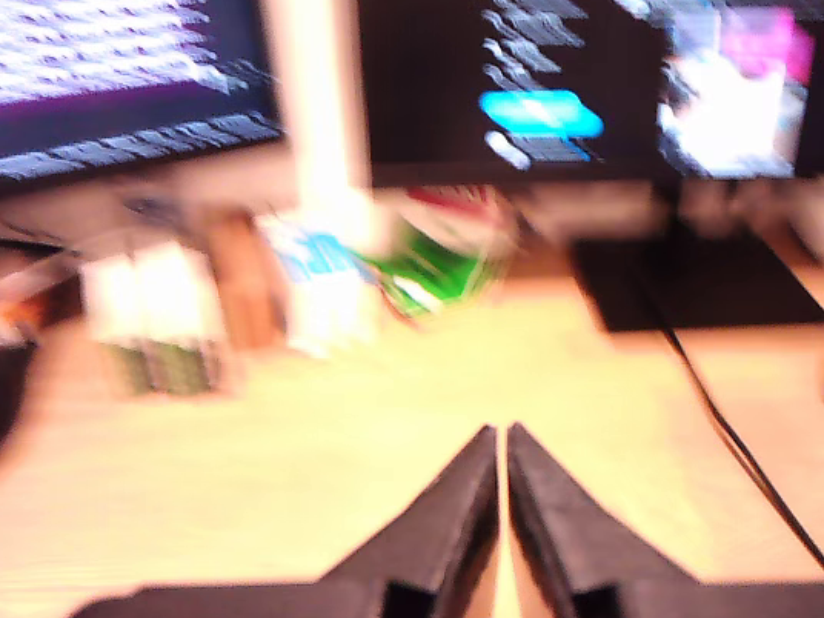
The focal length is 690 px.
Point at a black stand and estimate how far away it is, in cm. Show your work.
Location: (704, 283)
Opposite edges: (579, 278), (788, 269)
Apparent span = √((788 - 579)² + (278 - 269)²) = 209 px
Physical span ≈ 19.0 cm
Depth = focal length · physical span / apparent span = 690 · 19.0 / 209 = 62.7 cm
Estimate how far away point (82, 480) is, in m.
0.42
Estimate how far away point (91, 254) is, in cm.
58.4
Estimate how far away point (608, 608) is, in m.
0.06
